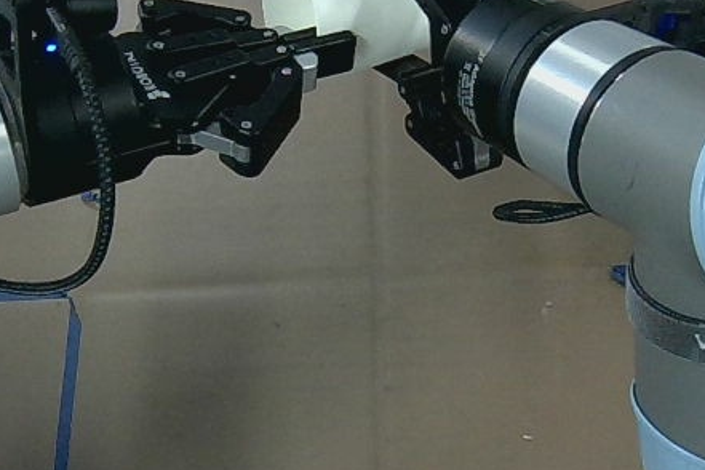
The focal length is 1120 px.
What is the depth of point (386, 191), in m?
0.916
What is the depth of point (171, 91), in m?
0.527
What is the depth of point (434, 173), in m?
0.920
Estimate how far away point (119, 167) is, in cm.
51.7
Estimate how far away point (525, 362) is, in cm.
85.4
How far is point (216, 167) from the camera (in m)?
0.938
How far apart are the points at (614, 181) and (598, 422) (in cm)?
42.5
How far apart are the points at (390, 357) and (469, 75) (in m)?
0.378
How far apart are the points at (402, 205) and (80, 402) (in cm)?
29.8
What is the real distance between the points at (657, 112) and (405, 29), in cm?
20.6
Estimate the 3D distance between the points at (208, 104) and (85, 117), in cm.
6.1
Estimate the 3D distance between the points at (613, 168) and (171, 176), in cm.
56.8
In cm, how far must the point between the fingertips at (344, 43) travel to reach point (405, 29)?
3.3
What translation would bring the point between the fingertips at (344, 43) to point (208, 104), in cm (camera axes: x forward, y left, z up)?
-6.2, 6.3, -4.3
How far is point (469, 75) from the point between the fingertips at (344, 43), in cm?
10.2
